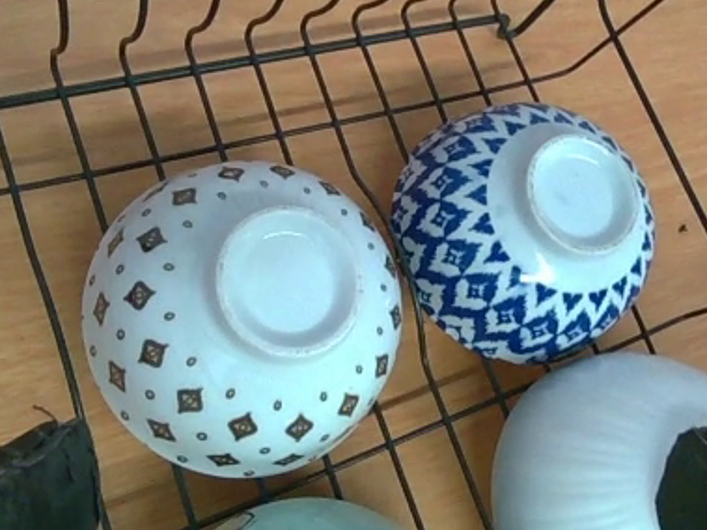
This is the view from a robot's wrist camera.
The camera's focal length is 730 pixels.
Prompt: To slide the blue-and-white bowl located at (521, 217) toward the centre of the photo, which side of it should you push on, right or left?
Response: Right.

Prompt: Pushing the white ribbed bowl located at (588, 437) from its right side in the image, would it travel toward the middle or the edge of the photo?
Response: The middle.

